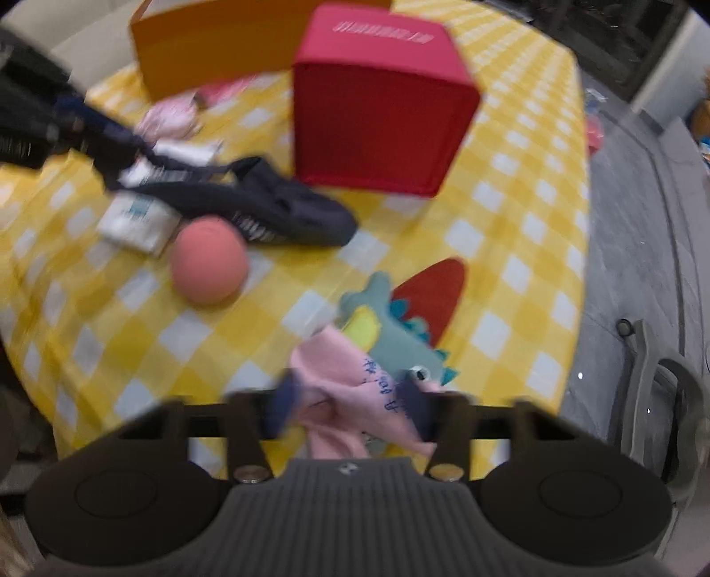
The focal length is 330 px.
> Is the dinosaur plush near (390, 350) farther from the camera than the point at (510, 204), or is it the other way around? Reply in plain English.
The point at (510, 204) is further.
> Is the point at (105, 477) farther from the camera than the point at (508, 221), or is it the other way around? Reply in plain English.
The point at (508, 221) is further.
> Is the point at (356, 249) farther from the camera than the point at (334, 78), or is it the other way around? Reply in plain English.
The point at (356, 249) is further.
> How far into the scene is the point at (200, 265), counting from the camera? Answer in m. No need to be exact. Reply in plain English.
Roughly 0.17m from the viewpoint.
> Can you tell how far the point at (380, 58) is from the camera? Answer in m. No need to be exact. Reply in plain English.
Looks like 0.15m.
